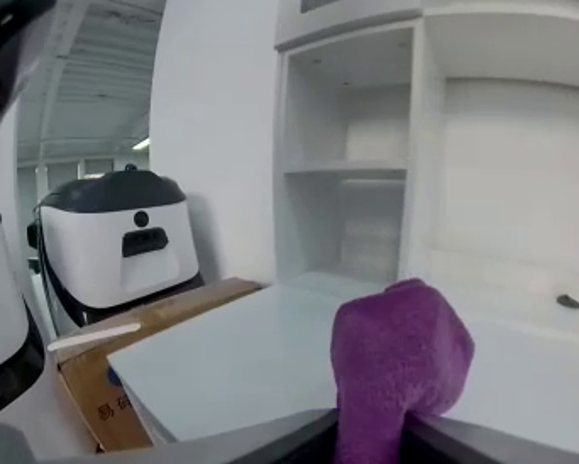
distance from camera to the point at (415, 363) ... 8.2 cm
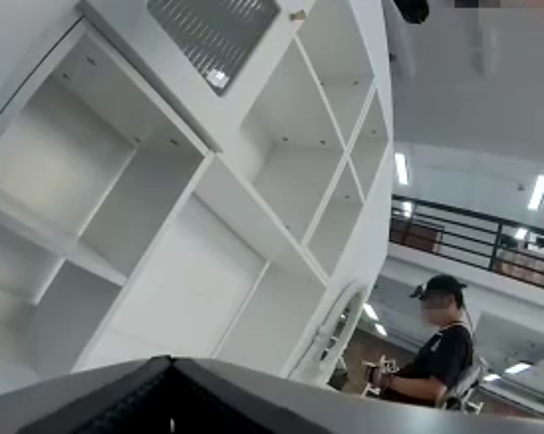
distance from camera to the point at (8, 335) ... 38.6 cm
